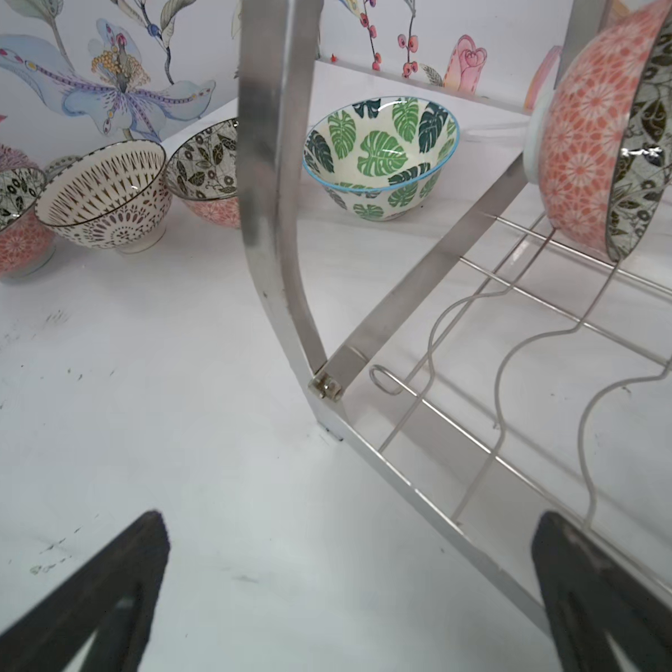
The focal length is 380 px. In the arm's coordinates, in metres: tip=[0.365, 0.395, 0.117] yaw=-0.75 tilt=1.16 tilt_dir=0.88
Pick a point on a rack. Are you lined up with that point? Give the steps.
Rack: pixel (283, 175)
Where the gripper would land if it went straight down: (383, 591)
Gap right in the picture: about -0.012 m
Gap up in the picture: about 0.074 m
Picture right, in the arm's axes = (cos(yaw), sin(yaw)) = (cos(-0.75), sin(-0.75)) = (0.732, -0.682)
Picture up, in the arm's axes = (-sin(yaw), cos(yaw)) = (0.682, 0.732)
Move = gap right * picture right + gap up * picture up = -0.012 * (0.732, -0.682) + 0.074 * (0.682, 0.732) = (0.042, 0.062) m
Goal = tip + move = (0.365, 0.395) + (0.042, 0.062) = (0.407, 0.457) m
Length of the move = sqrt(0.042^2 + 0.062^2) = 0.075 m
Lined up (within 0.02 m)? 0.075 >= 0.02, so no
